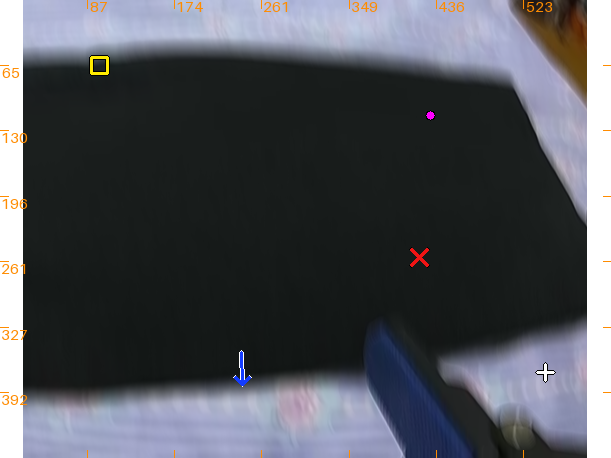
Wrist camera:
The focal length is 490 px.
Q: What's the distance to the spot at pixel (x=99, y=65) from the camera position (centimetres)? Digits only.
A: 27
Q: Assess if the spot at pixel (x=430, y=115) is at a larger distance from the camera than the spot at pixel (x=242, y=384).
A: Yes
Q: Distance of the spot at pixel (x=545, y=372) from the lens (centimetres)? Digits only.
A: 22
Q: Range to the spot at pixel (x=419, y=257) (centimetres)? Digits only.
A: 24
